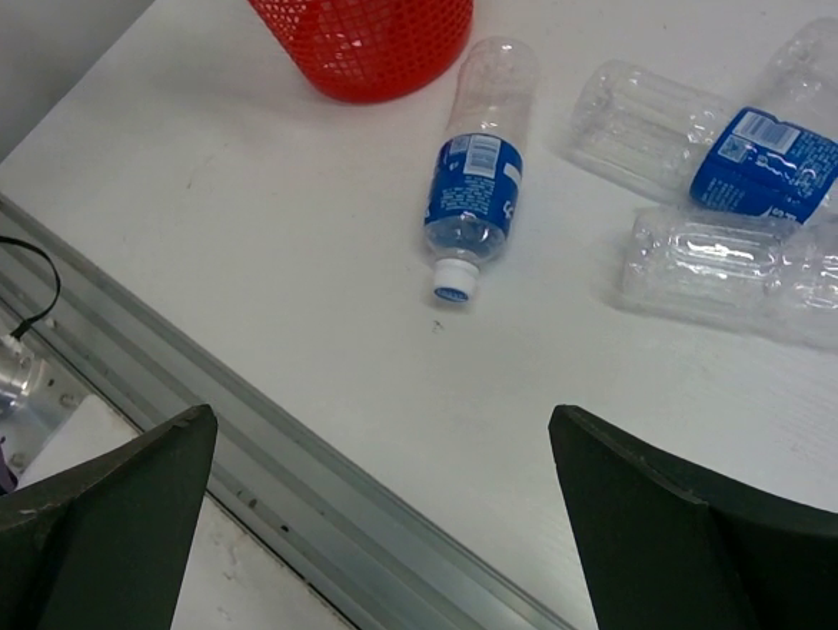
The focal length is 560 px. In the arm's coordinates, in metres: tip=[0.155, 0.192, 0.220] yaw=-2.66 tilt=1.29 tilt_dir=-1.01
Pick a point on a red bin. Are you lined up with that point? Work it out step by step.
Red bin: at (366, 40)
Spot straight below the gripper: (484, 518)
Error right in the picture ≈ -0.056 m
Error up in the picture ≈ 0.368 m
Picture right, in the arm's axes = (cos(yaw), sin(yaw)) = (cos(-2.66), sin(-2.66)) = (-0.886, -0.463)
Picture up, in the arm's axes = (-sin(yaw), cos(yaw)) = (0.463, -0.886)
Move = error right · picture right + error up · picture up = -0.056 · (-0.886, -0.463) + 0.368 · (0.463, -0.886) = (0.220, -0.300) m
Target = tip + move = (0.155, 0.192) + (0.220, -0.300) = (0.375, -0.108) m
Distance to move = √(0.220² + (-0.300)²) = 0.372 m
Lined up (within 0.02 m)? 0.372 ≥ 0.02, so no
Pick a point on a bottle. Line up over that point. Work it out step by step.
Bottle: at (474, 194)
Spot straight below the gripper: (484, 518)
Error right in the picture ≈ 0.018 m
Error up in the picture ≈ 0.204 m
Picture right, in the arm's axes = (cos(yaw), sin(yaw)) = (cos(-2.66), sin(-2.66)) = (-0.886, -0.463)
Picture up, in the arm's axes = (-sin(yaw), cos(yaw)) = (0.463, -0.886)
Move = error right · picture right + error up · picture up = 0.018 · (-0.886, -0.463) + 0.204 · (0.463, -0.886) = (0.079, -0.189) m
Target = tip + move = (0.155, 0.192) + (0.079, -0.189) = (0.234, 0.003) m
Distance to move = √(0.079² + (-0.189)²) = 0.205 m
Lined up to begin with (within 0.02 m)? 0.205 ≥ 0.02, so no
